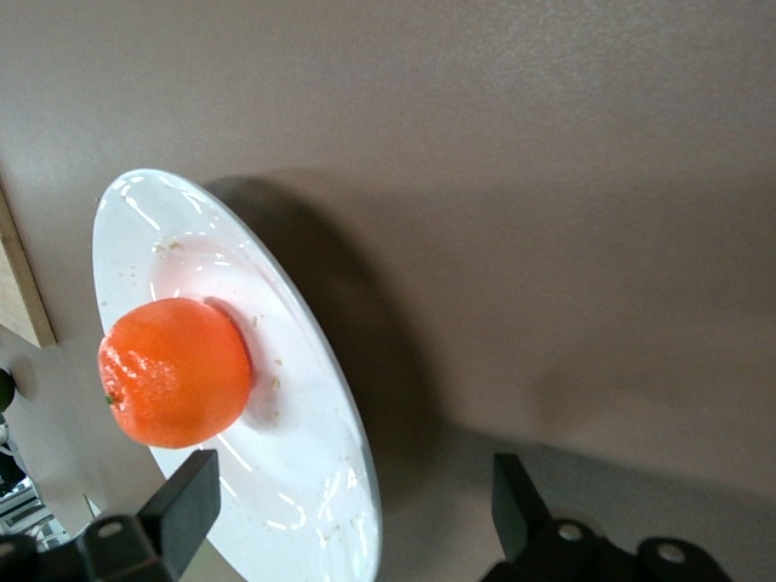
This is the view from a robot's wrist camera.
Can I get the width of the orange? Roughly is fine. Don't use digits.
six centimetres
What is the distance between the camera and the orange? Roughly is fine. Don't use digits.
twenty centimetres
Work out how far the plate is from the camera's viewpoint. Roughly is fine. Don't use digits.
twenty-four centimetres
